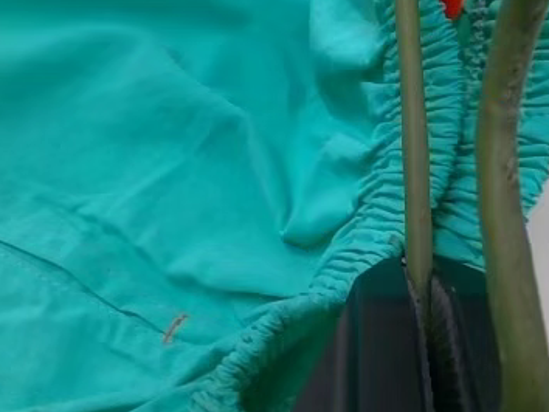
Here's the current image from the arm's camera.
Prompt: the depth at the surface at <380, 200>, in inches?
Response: 4.0

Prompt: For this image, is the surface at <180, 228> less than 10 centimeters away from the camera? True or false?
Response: false

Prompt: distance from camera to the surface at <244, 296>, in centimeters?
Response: 12.1

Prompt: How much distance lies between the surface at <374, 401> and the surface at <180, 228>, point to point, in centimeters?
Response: 7.7

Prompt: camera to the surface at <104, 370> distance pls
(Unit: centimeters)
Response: 12.2

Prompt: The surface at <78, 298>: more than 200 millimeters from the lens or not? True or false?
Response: false

